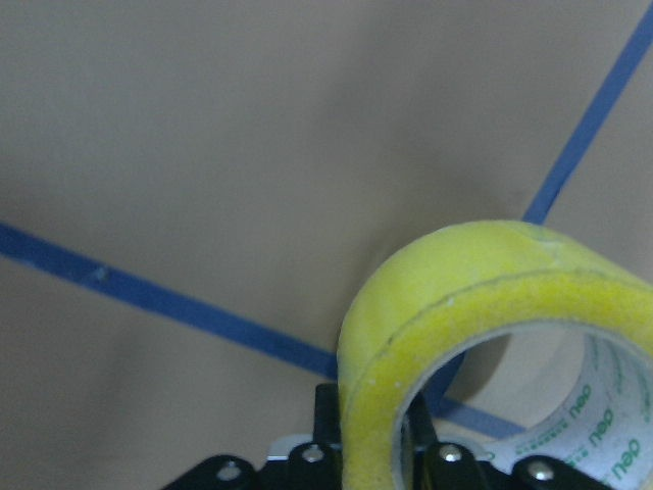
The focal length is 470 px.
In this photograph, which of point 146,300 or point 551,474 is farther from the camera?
point 146,300

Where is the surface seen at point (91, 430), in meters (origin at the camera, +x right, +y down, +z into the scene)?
(-0.090, 0.069, 0.179)

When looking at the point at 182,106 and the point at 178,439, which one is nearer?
the point at 182,106

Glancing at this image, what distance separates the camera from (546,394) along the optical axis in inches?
8.81

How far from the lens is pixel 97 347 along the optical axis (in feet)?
0.561

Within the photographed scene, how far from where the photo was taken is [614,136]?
196 millimetres

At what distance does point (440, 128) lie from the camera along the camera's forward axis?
178 millimetres

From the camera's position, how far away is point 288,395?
0.634 ft

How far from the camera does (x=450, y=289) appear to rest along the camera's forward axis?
0.410 ft

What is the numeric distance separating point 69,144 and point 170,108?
3.4 centimetres

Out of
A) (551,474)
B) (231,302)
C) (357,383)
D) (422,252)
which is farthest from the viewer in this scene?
(231,302)

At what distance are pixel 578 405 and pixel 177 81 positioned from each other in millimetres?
187

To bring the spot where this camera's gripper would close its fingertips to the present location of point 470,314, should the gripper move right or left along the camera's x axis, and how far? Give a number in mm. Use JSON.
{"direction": "right", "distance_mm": 24}

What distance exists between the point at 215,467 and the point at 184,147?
101 millimetres

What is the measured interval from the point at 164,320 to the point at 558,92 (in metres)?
0.174

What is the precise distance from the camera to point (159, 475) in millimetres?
190

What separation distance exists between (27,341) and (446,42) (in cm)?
18.2

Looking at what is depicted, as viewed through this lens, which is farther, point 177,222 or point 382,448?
point 177,222

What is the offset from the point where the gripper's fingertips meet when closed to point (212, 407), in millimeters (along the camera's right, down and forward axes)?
(-59, 6, 27)

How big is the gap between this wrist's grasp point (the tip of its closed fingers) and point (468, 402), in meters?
0.075

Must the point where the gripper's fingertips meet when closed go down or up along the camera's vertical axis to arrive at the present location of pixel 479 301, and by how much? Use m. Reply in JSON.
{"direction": "up", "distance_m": 0.043}

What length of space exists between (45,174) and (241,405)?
11.0 centimetres

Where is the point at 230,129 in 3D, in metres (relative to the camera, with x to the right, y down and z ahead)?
(-0.034, -0.040, 0.161)

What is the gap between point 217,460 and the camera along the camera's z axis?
10.7 centimetres

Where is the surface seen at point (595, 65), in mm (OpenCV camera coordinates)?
(105, -71, 185)

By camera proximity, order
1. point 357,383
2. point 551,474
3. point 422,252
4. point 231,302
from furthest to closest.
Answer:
point 231,302 > point 422,252 > point 357,383 > point 551,474

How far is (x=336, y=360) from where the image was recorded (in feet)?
0.633
